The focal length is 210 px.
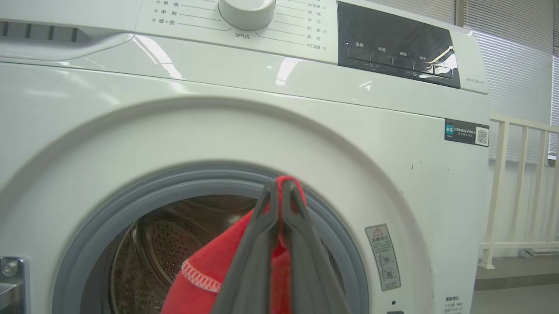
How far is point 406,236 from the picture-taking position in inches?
8.27

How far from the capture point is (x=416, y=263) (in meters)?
0.21

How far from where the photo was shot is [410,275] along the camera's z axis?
0.21 metres

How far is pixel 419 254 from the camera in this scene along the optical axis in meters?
0.20

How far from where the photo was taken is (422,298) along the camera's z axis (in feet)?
0.67

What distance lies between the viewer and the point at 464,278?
20.3 cm

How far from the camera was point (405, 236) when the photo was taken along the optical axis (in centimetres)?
21.0
